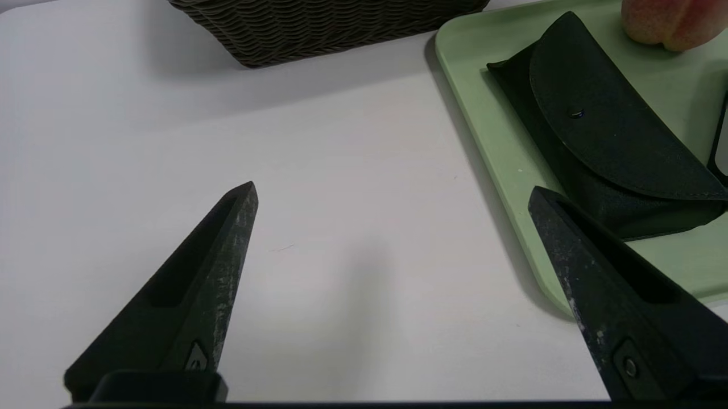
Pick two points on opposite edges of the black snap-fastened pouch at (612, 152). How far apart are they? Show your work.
Real size ≈ 16.3 cm
Edges: (524, 49), (680, 231)
Size in pixels = √((680 − 524)² + (231 − 49)²) = 240 px
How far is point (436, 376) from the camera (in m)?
0.204
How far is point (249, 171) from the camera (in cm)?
27.5
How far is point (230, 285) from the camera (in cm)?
9.6
